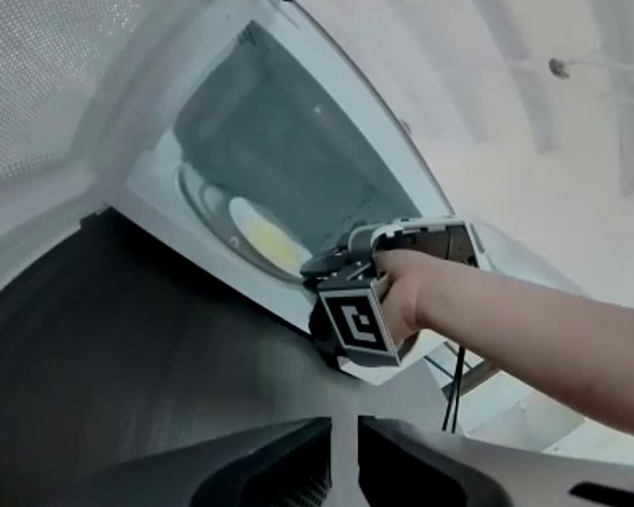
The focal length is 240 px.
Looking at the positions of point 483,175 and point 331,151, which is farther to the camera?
point 483,175

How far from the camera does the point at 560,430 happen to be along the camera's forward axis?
185.6 cm

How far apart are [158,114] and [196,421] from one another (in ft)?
0.870

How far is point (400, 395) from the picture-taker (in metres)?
0.447

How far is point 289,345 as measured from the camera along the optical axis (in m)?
0.311

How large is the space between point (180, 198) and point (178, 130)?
0.365 feet

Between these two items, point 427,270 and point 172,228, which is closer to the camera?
point 427,270

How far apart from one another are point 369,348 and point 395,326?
0.084 ft

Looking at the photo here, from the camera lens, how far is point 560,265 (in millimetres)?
1959

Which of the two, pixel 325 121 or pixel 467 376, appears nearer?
pixel 325 121

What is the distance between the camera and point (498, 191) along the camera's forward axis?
322.0 centimetres

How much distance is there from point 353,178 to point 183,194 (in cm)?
31.7

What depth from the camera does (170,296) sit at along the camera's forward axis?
8.84 inches

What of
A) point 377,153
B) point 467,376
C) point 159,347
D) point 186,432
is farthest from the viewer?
point 467,376

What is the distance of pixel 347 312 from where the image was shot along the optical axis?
161mm

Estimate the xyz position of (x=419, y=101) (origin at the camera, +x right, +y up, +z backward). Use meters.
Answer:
(2.073, 3.340, -4.676)

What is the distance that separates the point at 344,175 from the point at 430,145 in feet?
19.682

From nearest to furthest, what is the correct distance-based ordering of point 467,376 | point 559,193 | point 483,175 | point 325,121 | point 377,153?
1. point 377,153
2. point 325,121
3. point 467,376
4. point 559,193
5. point 483,175

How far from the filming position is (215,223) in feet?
0.927

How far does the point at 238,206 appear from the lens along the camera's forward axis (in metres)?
0.345

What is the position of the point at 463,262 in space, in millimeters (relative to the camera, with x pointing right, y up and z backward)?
(131, -4, -198)

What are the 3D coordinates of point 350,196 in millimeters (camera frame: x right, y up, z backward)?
(67, 119, -501)

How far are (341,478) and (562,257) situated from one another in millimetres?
3288
